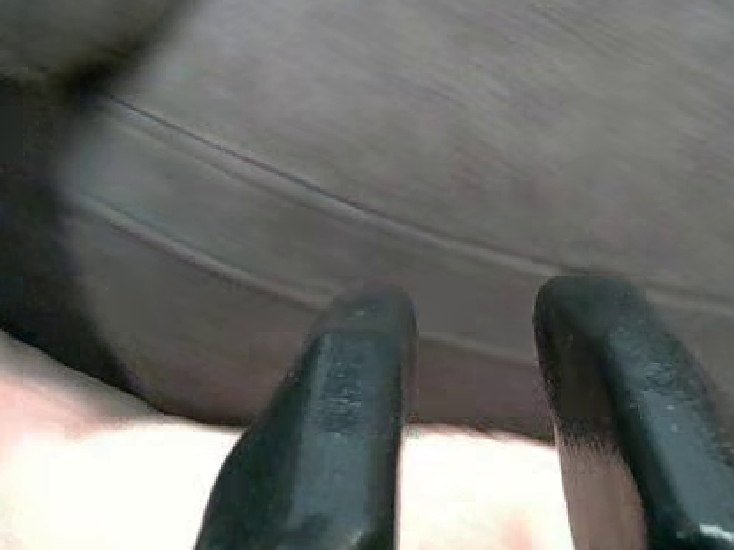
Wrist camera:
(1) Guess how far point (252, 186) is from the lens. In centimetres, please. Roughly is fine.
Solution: 25 cm
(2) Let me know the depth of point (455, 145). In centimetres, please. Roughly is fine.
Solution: 24 cm
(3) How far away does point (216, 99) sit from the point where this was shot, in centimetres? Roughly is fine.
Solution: 26 cm
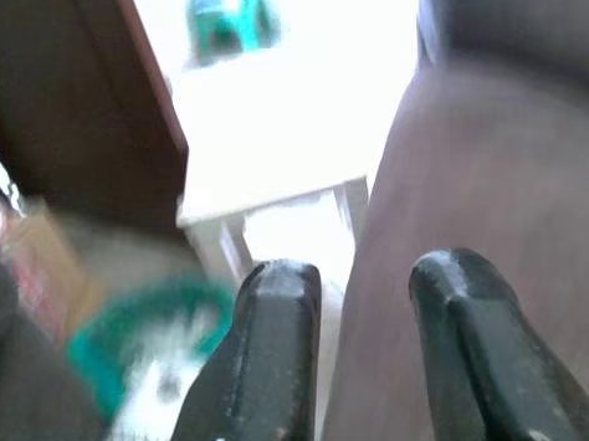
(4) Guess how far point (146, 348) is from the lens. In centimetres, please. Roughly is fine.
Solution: 88 cm
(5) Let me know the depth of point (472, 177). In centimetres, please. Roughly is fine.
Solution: 40 cm
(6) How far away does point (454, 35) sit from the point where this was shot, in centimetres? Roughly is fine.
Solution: 61 cm
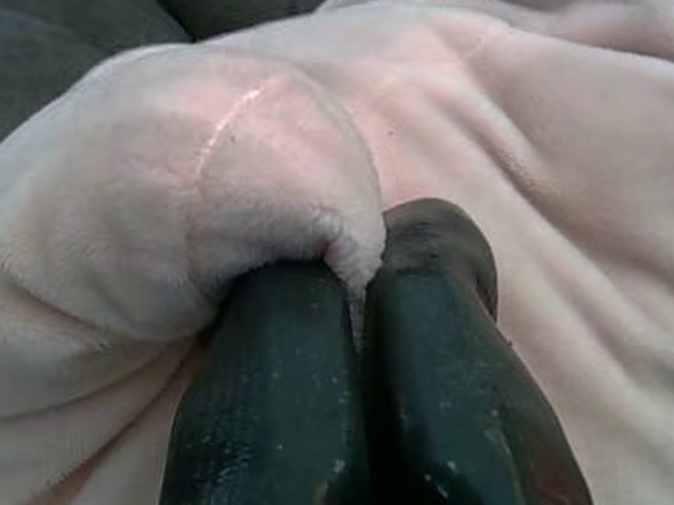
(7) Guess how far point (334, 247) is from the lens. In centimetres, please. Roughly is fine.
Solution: 7 cm
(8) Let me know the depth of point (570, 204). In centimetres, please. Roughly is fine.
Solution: 12 cm
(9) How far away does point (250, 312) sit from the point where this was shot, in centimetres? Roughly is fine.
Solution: 7 cm
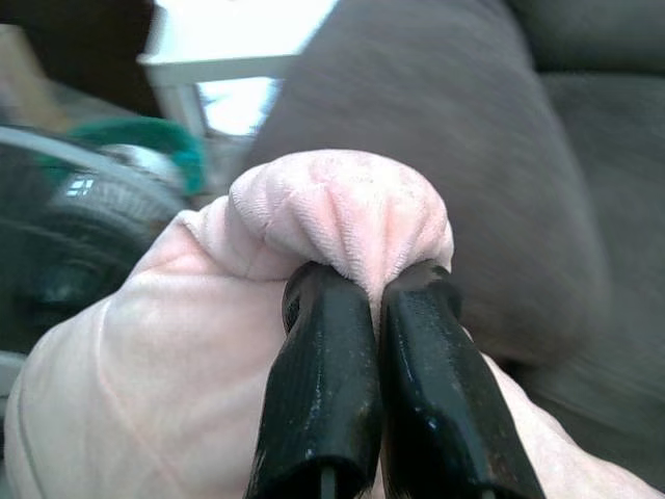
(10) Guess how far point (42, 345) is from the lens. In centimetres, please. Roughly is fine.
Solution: 16 cm
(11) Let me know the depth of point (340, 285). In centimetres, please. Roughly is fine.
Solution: 8 cm
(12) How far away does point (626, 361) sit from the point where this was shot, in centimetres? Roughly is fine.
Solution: 33 cm
